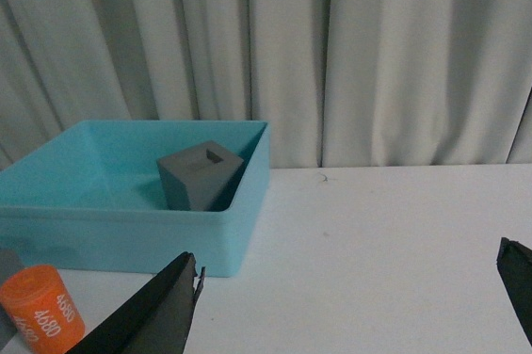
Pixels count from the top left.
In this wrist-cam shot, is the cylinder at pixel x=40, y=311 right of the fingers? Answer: no
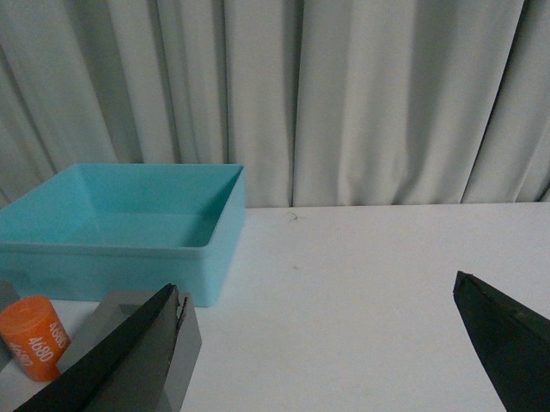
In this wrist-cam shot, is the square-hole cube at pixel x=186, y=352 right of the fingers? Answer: no
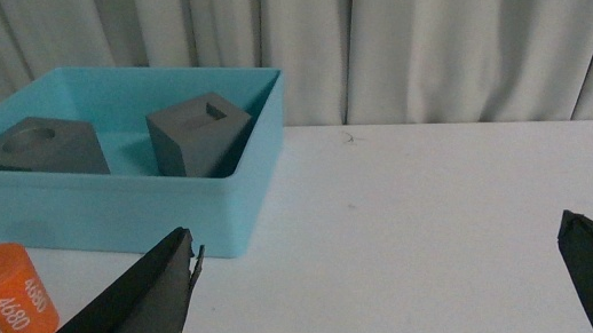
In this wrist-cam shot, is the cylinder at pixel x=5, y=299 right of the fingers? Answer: no
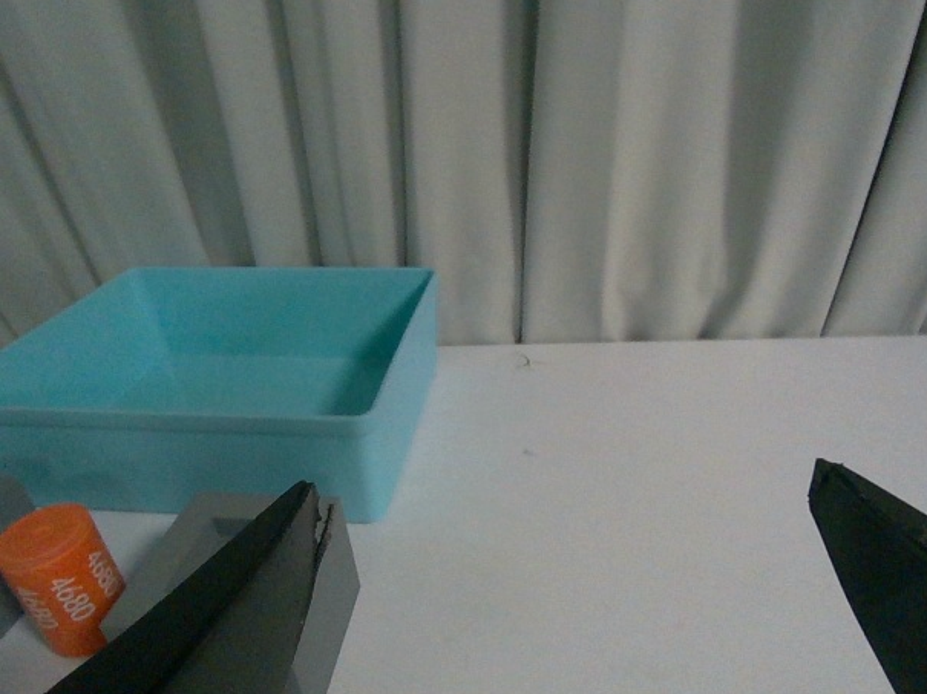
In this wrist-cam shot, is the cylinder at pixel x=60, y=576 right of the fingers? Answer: no
